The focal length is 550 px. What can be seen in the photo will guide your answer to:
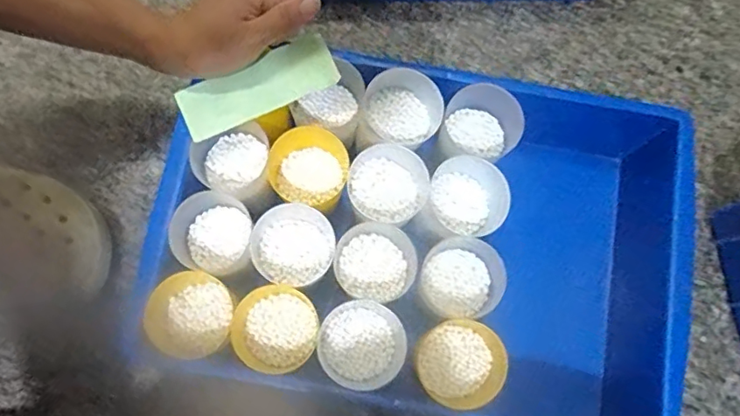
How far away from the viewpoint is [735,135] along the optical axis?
1.841 ft

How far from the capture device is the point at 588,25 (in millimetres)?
580

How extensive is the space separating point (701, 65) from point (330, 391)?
19.41 inches

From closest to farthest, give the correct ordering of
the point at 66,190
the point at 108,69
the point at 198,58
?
the point at 198,58 → the point at 66,190 → the point at 108,69

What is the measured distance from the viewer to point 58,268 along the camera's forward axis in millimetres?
474

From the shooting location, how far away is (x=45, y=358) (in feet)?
1.590

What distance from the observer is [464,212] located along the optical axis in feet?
1.541

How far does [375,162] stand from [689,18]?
38.7cm

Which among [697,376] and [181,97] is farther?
[697,376]

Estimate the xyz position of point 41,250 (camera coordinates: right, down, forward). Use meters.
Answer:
(-0.287, 0.037, 0.473)

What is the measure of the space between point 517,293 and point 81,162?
0.444 meters

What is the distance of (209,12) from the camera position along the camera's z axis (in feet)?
1.283

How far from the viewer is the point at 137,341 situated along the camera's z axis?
1.612 ft

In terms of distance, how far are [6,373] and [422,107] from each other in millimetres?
436

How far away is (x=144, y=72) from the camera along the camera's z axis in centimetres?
55.3

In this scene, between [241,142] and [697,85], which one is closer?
[241,142]

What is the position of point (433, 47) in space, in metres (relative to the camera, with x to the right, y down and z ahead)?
(0.064, -0.164, 0.571)

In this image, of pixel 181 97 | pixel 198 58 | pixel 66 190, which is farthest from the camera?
pixel 66 190

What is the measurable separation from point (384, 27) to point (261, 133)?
20.3 centimetres

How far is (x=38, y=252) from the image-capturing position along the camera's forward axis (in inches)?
18.68

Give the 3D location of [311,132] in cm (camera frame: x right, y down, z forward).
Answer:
(-4.7, -6.1, 44.5)

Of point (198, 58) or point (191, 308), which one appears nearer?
point (198, 58)

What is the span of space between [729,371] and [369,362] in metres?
0.334
